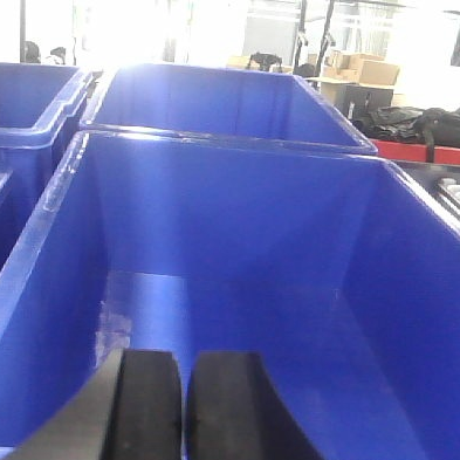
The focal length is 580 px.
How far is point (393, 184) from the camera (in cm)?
58.7
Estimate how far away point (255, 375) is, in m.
0.105
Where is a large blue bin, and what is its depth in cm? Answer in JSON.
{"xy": [263, 110], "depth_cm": 103.6}
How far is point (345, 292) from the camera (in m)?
0.669
